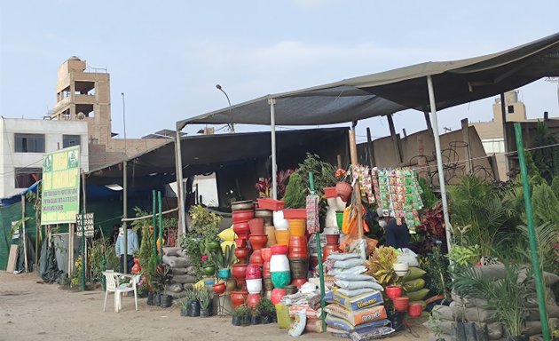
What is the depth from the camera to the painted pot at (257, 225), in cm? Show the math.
Opposite edges: (256, 217), (256, 235)
Actual span parallel to the image plane ≈ 30.0 cm
Apparent span = 235 - 217 = 18 px
Focal length ≈ 630 px
Depth = focal length × actual span / apparent span = 630 × 30.0 / 18 = 1050.0 cm
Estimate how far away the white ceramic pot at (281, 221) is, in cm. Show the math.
Opposite edges: (280, 210), (280, 230)
Actual span parallel to the image plane ≈ 34.3 cm
Apparent span = 230 - 210 = 20 px
Depth = focal length × actual span / apparent span = 630 × 34.3 / 20 = 1080.5 cm
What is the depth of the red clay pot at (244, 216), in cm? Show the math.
Opposite edges: (232, 218), (254, 214)
Actual span parallel to the image plane ≈ 39.6 cm
Apparent span = √((254 - 232)² + (218 - 214)²) = 22 px
Depth = focal length × actual span / apparent span = 630 × 39.6 / 22 = 1134.0 cm
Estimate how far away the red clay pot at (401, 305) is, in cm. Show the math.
Opposite edges: (392, 302), (409, 302)
Actual span parallel to the image plane ≈ 22.5 cm
Apparent span = 409 - 392 = 17 px
Depth = focal length × actual span / apparent span = 630 × 22.5 / 17 = 833.8 cm
